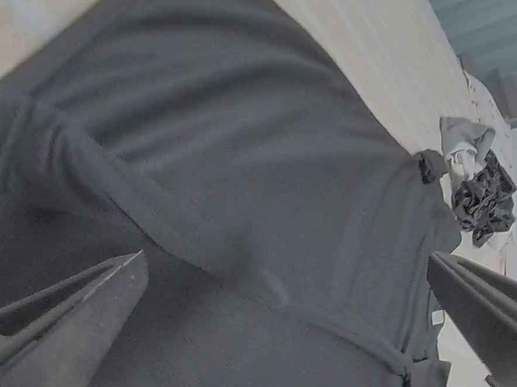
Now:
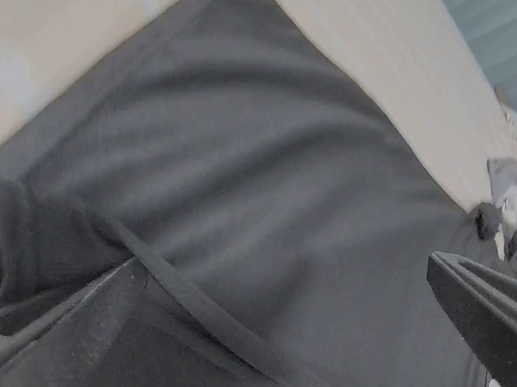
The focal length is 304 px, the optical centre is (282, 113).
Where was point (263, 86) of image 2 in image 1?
[224, 29]
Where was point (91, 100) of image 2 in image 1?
[92, 32]
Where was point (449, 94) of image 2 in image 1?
[405, 54]
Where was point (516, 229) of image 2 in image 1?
[463, 180]
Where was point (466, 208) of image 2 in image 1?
[411, 151]
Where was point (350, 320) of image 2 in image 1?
[292, 221]
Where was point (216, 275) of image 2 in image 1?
[183, 164]
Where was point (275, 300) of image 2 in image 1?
[228, 190]
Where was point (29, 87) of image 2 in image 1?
[45, 22]
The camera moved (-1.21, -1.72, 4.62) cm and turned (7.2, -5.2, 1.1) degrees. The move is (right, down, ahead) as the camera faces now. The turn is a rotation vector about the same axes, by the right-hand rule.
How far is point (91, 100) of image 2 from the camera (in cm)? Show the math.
Same point in image 1: (92, 32)
Lens distortion: too large to triangulate
Estimated depth ~ 10.8 cm
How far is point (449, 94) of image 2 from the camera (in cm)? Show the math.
Same point in image 1: (405, 54)
Lens distortion: too large to triangulate
Estimated depth ~ 54.5 cm
